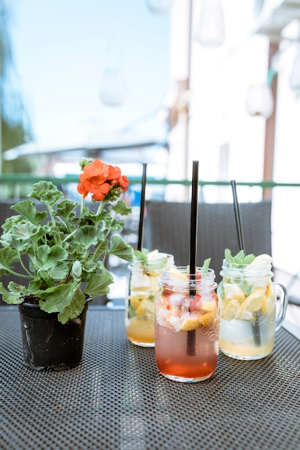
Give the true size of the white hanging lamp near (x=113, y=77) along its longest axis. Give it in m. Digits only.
0.356
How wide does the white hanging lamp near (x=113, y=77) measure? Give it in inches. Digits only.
5.0
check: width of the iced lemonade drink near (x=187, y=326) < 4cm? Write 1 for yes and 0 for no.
0
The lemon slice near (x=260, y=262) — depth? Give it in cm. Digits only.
85.7
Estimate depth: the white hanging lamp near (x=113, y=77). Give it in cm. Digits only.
351.8
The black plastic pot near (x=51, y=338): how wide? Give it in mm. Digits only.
85
